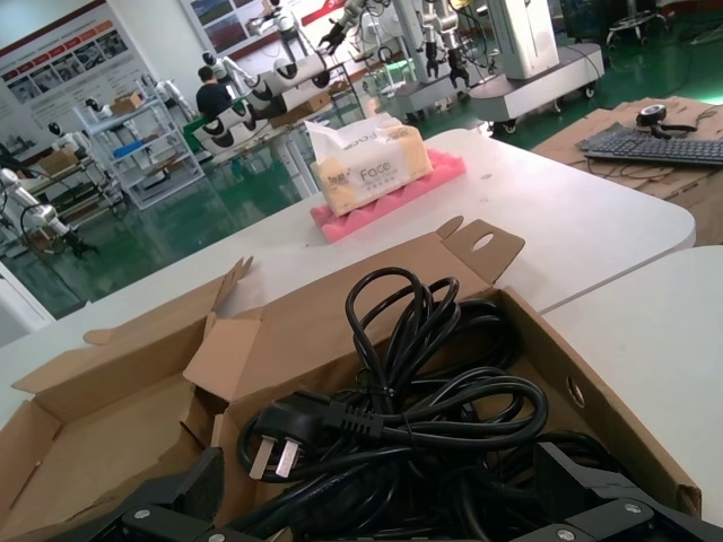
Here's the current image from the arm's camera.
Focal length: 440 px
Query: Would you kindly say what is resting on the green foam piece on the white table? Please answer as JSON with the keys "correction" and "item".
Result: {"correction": "the foam piece is pink, not green", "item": "a pack of tissues"}
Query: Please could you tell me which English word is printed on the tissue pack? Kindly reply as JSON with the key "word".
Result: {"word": "Face"}
Query: Say the depth of the keyboard at (655, 140). Give it in metres. Return JSON.
Result: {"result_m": 1.25}
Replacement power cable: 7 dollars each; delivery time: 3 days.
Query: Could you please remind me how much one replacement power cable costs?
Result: 7 dollars each
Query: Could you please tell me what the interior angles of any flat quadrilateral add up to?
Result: 360 degrees
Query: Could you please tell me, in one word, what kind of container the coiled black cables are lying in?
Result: Box
